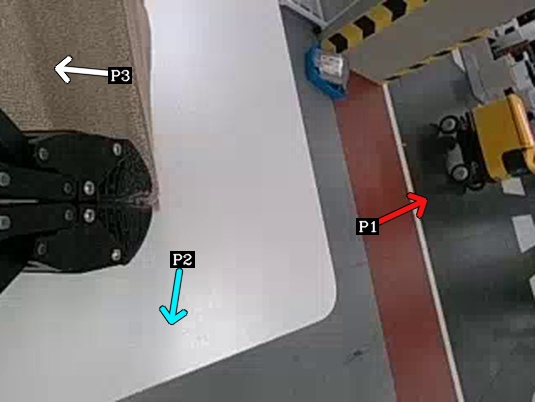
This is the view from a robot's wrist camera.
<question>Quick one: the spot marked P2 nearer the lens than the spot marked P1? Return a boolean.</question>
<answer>true</answer>
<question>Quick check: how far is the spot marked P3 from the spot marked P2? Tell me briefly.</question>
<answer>approx 0.20 meters</answer>
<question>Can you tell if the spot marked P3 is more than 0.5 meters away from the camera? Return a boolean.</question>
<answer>false</answer>
